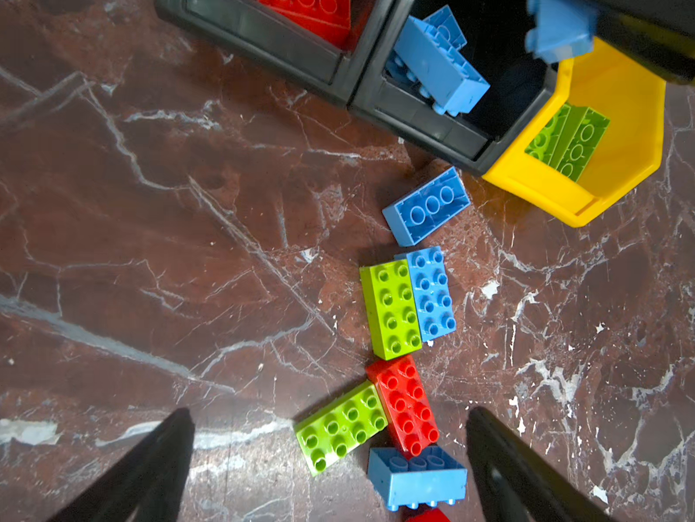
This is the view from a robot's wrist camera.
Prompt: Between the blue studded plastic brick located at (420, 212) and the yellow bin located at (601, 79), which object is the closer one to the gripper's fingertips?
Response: The blue studded plastic brick

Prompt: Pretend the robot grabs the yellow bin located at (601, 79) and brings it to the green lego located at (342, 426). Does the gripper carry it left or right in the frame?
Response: Left

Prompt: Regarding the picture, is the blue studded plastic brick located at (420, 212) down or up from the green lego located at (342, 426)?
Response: Up

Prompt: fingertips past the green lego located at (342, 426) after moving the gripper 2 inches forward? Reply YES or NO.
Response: NO

